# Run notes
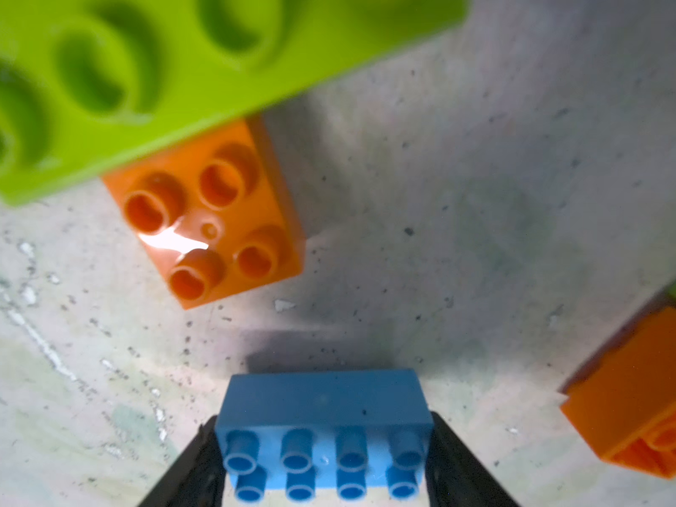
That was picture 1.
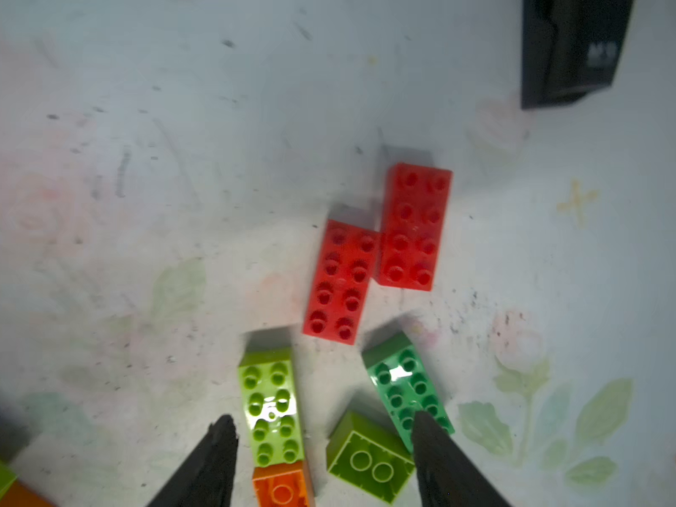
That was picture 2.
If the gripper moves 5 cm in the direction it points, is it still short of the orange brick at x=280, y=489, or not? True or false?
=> False
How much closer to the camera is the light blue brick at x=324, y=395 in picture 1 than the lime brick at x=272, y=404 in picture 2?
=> 8.5 cm
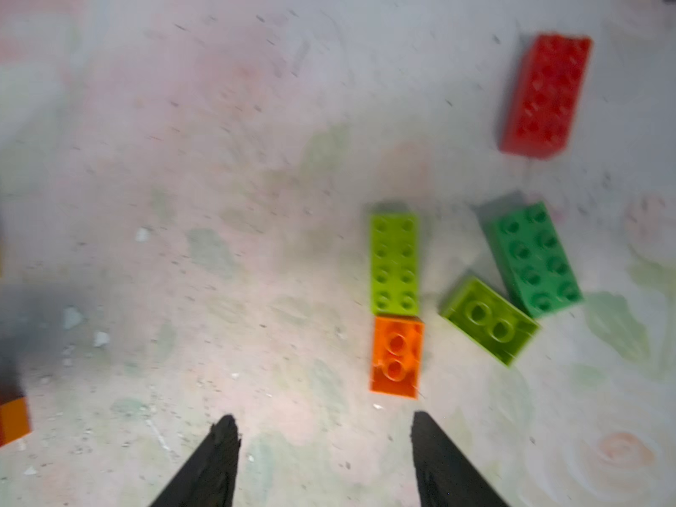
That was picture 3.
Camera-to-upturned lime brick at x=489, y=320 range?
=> 18.2 cm
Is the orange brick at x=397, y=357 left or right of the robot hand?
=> Right
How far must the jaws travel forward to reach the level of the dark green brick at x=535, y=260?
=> 9.8 cm
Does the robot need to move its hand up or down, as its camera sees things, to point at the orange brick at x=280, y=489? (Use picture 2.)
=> Down
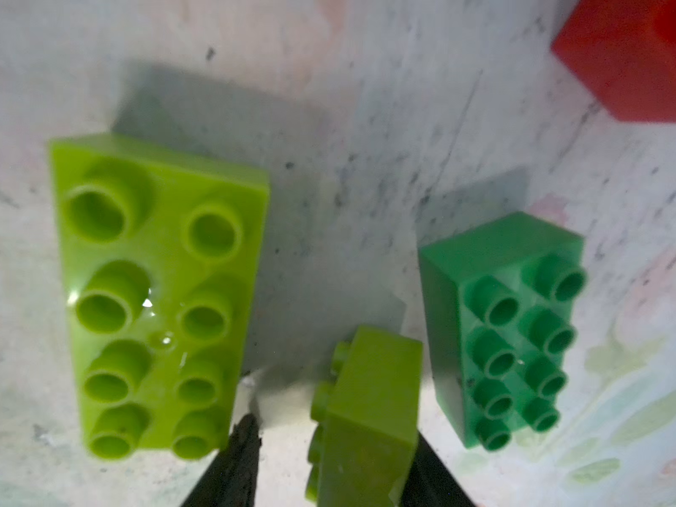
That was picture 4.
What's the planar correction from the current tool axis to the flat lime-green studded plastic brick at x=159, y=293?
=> Left: 3.0 cm, up: 5.9 cm
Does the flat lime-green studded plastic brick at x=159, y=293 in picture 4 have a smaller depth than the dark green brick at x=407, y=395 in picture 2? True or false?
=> True
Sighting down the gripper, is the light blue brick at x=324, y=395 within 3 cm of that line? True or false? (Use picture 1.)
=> True
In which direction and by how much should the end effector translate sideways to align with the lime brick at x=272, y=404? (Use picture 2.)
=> Left: 2.9 cm
